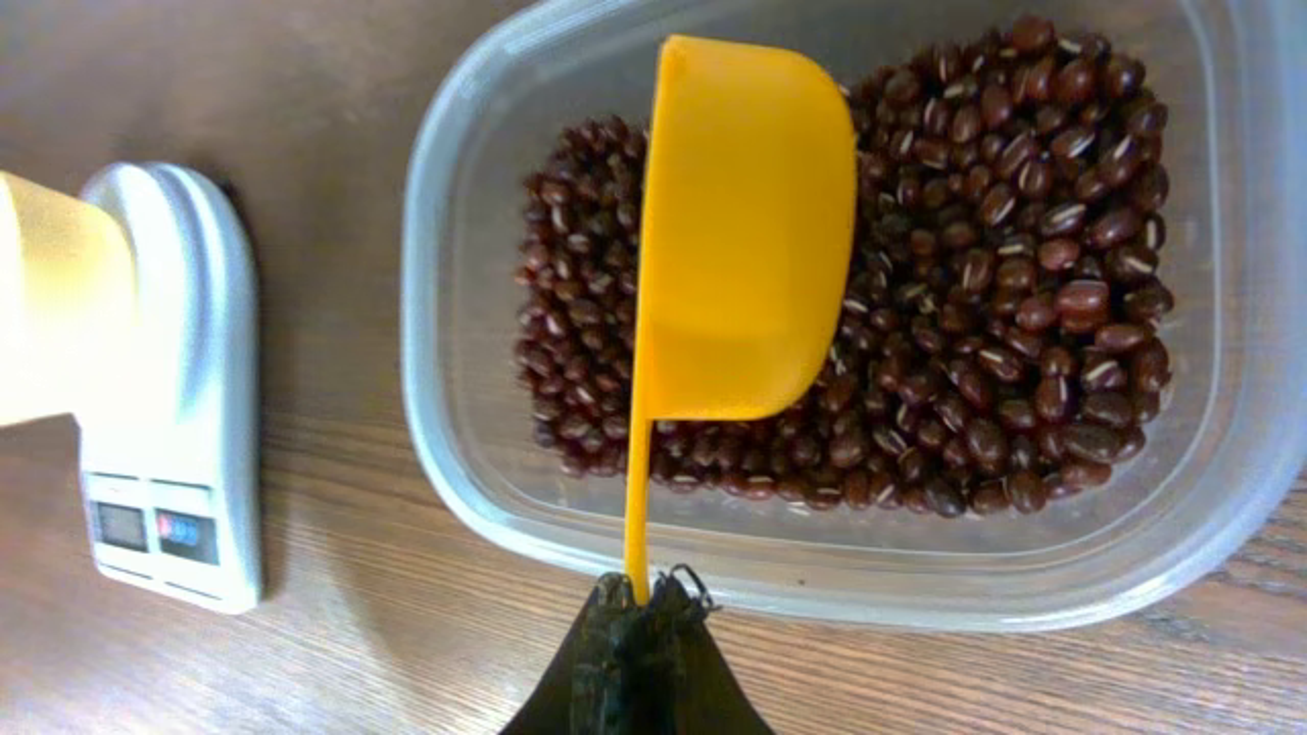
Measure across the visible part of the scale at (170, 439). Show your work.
True span: about 21.9 cm
Opposite edges: (163, 163), (170, 594)
Span in the image = sqrt((170 - 163)^2 + (594 - 163)^2) = 431 px
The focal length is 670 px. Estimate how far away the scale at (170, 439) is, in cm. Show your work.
Depth = focal length * true span / span in the image = 670 * 21.9 / 431 = 34.0 cm
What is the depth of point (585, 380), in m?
0.163
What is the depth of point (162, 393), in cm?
30.7
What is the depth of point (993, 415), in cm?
12.2
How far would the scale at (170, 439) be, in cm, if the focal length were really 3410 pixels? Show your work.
Depth = focal length * true span / span in the image = 3410 * 21.9 / 431 = 173.3 cm
